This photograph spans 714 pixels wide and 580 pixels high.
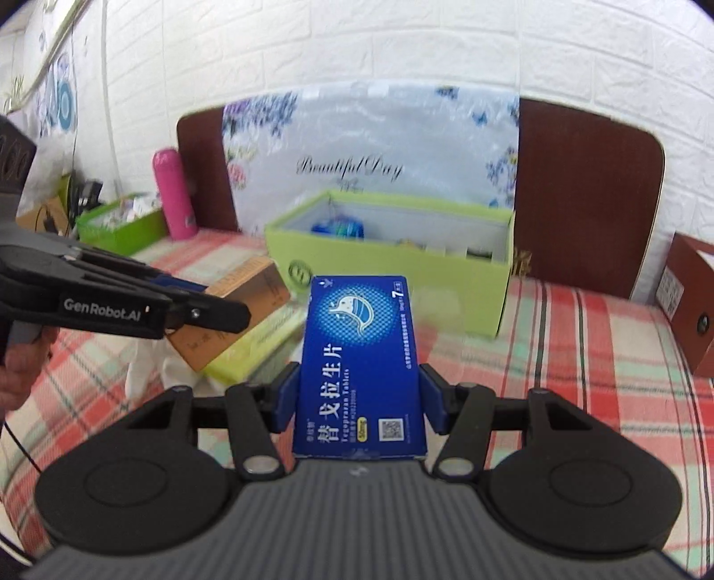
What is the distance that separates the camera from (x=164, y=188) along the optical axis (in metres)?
0.576

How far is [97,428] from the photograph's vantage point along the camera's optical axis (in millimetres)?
233

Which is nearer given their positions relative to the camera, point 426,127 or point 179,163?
point 426,127

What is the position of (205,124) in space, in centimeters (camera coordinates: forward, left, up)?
(54.4, 29.8, 32.2)

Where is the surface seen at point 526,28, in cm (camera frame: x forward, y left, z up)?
(28.4, -21.8, 33.4)

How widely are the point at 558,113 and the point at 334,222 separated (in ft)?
1.139

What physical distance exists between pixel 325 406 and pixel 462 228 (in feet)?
1.222

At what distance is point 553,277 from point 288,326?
1.192 ft

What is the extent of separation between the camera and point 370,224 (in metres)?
0.495

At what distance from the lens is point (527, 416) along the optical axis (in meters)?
0.077

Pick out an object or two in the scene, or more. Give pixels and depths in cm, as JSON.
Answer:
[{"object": "blue tablet box", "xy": [359, 366], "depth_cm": 13.7}, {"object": "pink bottle", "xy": [172, 196], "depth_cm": 58.9}, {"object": "plaid desk", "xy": [580, 357], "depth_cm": 28.8}]

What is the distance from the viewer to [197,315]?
142mm

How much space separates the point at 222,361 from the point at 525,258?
0.402 m

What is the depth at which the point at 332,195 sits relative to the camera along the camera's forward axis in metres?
0.502

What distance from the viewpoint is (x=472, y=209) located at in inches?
16.41

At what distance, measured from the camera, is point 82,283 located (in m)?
0.088

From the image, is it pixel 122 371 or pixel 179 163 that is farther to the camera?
pixel 179 163

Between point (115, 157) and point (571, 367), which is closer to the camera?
point (571, 367)
